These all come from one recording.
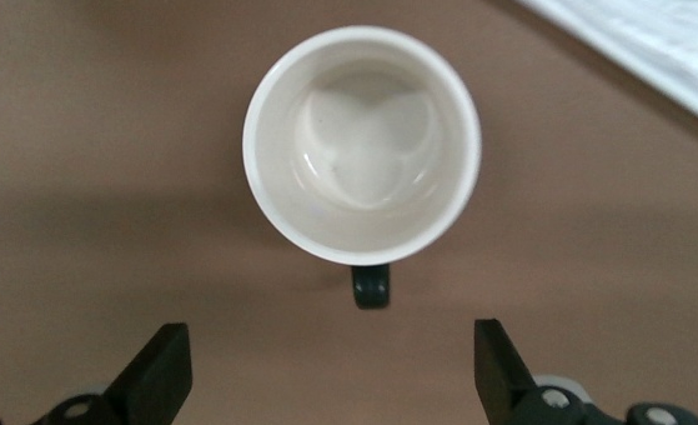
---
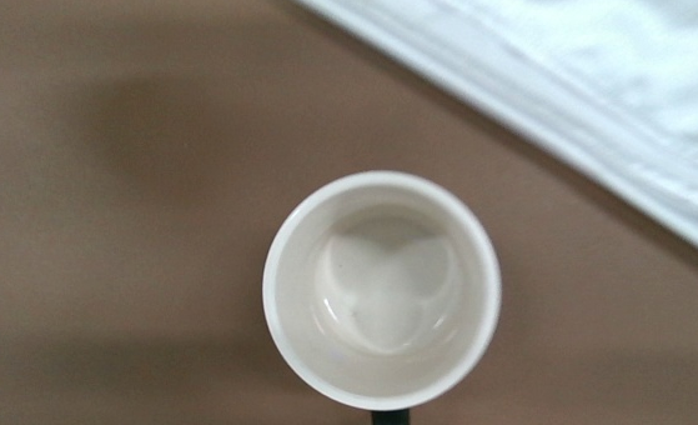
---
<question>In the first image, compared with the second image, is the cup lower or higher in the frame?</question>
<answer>higher</answer>
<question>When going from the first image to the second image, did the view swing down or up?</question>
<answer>up</answer>
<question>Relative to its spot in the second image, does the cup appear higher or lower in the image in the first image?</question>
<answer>higher</answer>
